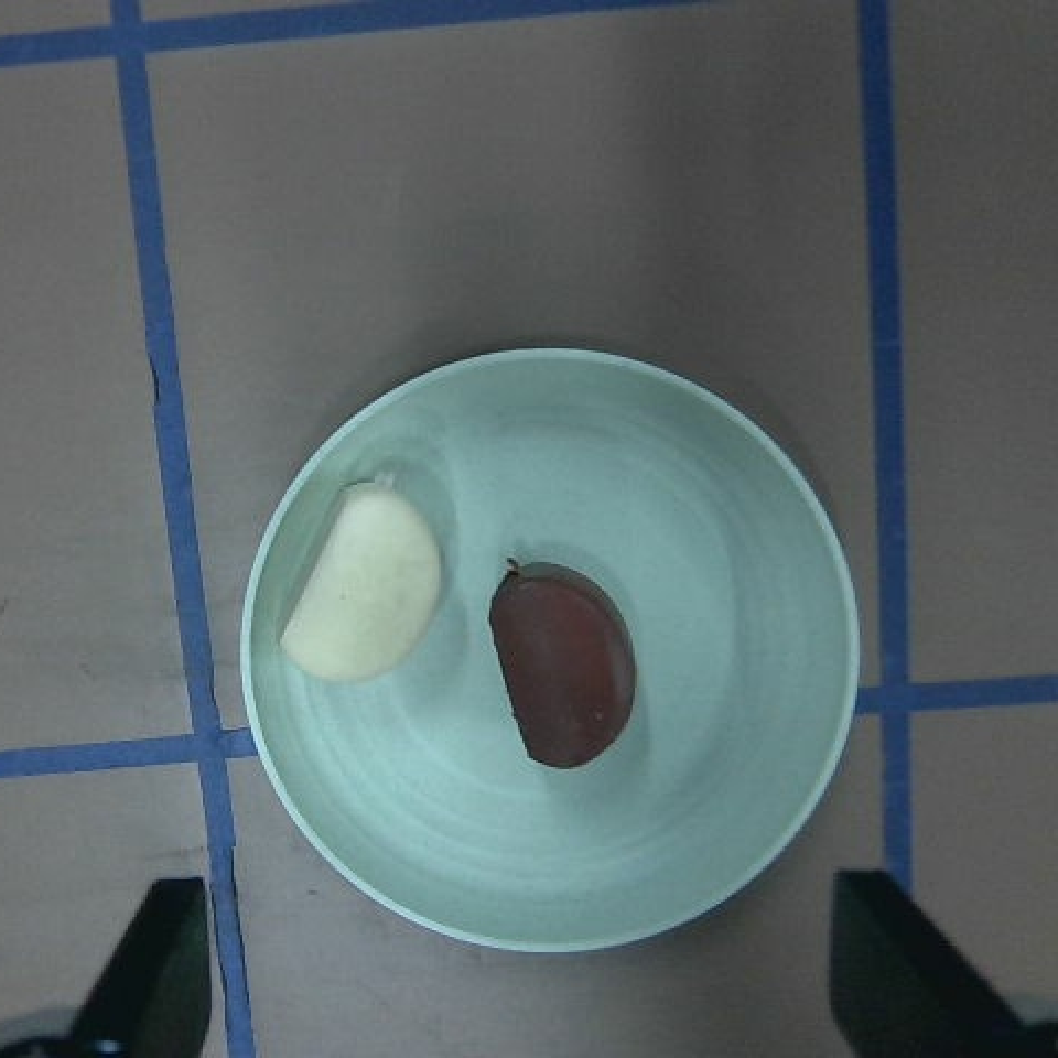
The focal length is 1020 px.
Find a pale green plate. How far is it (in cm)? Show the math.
Position in the image: (596, 463)
Endpoints: (243, 649), (856, 649)
Size in the image = 856 − 243 = 613 px
True size ≈ 19.8 cm
Distance = focal length × true size / size in the image = 1020 × 19.8 / 613 = 32.9 cm
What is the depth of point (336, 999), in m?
0.376
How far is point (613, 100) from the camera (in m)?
0.334
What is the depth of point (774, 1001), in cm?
37.1
